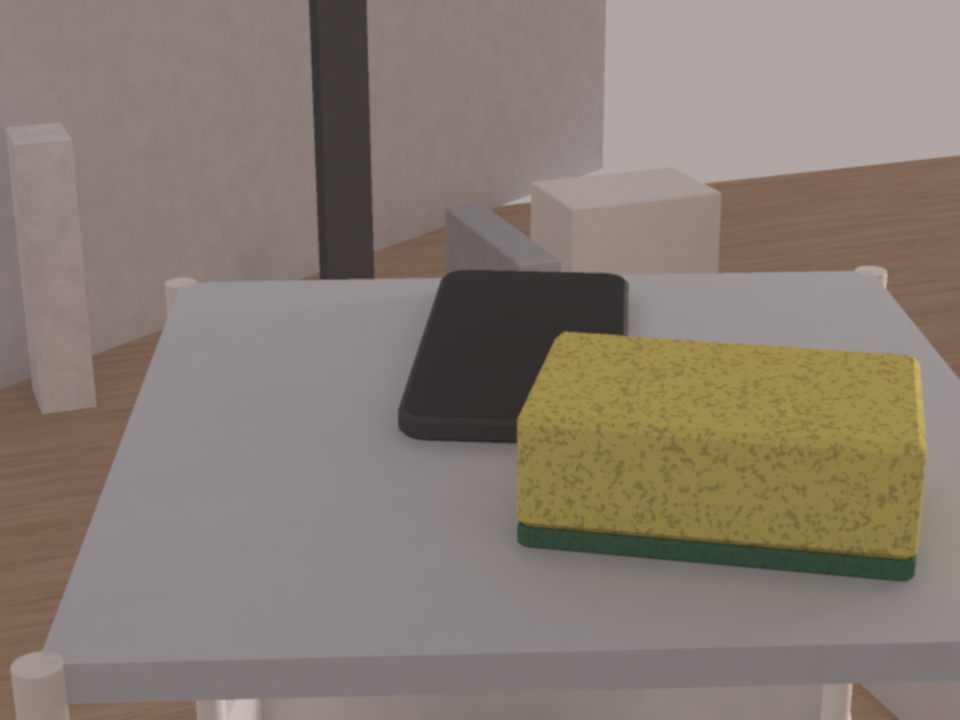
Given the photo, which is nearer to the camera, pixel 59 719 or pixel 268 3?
pixel 59 719

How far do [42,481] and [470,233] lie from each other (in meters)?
1.196

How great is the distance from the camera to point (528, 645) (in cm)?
41.8

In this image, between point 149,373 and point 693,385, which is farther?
point 149,373

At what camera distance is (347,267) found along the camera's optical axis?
8.985 ft

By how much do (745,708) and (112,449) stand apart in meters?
3.126

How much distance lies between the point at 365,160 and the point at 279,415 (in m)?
2.165

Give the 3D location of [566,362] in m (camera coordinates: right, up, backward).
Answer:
(0.024, -0.001, -0.488)

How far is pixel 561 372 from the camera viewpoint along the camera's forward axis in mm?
481

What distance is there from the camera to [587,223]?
3725mm

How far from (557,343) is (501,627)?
0.346ft

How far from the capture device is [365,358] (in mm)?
598

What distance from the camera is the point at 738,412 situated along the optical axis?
45.4 cm

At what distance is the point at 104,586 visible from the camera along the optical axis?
44.6 cm

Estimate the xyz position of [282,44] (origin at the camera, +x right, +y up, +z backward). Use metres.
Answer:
(-0.562, 0.898, -4.917)

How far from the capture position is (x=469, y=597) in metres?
0.440

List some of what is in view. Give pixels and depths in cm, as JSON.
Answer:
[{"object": "phone", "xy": [498, 347], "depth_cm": 58.4}]

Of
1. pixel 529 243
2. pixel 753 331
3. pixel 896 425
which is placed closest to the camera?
pixel 896 425
